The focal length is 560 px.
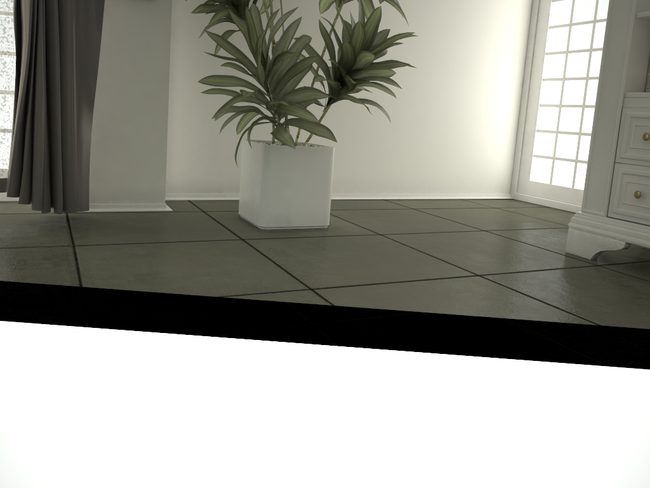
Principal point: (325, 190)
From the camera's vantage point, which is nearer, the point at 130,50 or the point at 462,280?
the point at 462,280

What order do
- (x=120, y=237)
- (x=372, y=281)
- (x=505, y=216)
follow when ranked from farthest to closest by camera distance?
(x=505, y=216) → (x=120, y=237) → (x=372, y=281)

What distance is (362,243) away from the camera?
2202mm

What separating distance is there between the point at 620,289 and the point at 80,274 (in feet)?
5.44

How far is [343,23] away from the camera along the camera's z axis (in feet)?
7.61

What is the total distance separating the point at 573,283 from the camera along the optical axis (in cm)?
185

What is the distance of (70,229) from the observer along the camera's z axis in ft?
6.84

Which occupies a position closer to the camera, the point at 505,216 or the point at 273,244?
the point at 273,244

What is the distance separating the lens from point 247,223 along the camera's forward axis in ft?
7.95

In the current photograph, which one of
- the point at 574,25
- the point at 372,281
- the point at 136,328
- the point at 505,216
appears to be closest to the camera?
the point at 136,328

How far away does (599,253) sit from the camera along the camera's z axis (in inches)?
86.5

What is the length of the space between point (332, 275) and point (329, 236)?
561 millimetres

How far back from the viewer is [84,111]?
7.34 ft

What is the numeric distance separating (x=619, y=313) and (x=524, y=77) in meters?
2.61

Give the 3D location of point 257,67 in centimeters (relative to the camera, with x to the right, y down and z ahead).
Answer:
(-25, -46, 207)

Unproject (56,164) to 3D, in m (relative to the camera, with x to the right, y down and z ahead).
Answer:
(-1.02, -0.10, 2.12)

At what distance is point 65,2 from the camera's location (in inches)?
81.9

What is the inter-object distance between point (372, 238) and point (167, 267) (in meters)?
0.91

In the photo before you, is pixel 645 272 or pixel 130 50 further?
pixel 130 50

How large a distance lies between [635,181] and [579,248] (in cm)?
34

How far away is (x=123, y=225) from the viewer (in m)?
2.22

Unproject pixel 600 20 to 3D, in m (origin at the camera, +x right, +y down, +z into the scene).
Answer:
(1.65, -1.02, 3.35)

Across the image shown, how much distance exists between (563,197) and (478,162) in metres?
0.58
